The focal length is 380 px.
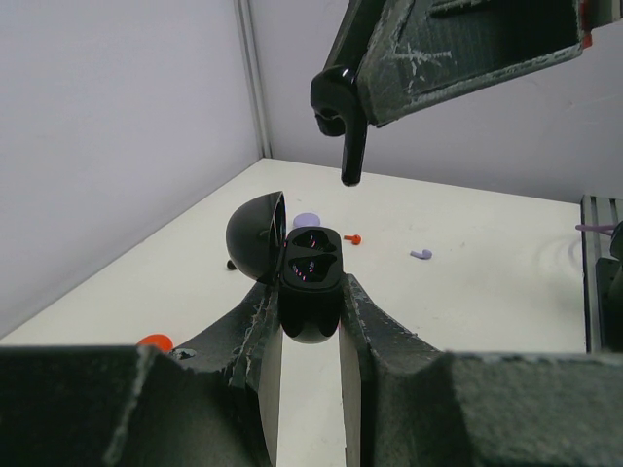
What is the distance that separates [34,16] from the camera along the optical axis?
1.668ft

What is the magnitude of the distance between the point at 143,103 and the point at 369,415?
0.742 m

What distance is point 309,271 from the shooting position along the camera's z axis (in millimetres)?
126

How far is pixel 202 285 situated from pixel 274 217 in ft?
1.647

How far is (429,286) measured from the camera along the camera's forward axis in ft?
1.800

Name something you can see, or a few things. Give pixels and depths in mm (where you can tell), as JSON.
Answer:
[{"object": "case", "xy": [311, 257], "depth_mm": 130}, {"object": "lavender disc", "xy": [307, 220]}, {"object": "lavender earbud", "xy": [421, 255], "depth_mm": 604}, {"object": "desk", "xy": [467, 293], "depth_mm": 531}, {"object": "black earbud", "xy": [341, 108], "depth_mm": 104}, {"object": "red earbud", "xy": [352, 238], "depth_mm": 648}]

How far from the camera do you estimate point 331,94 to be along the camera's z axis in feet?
0.344

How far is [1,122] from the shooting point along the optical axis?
0.500 m

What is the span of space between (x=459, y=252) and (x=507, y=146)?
281mm

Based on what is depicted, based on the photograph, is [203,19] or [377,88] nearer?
[377,88]

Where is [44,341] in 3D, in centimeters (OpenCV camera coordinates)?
(-37.1, 14.4, 52.2)

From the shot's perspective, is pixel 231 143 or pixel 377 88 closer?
pixel 377 88

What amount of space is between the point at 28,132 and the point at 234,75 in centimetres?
45.8

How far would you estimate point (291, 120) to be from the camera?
0.940 metres

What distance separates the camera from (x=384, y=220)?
0.701m

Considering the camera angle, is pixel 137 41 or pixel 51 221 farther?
pixel 137 41

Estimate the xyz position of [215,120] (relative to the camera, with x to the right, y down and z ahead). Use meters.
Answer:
(-0.214, -0.260, 0.845)

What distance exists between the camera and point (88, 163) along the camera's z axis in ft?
2.015
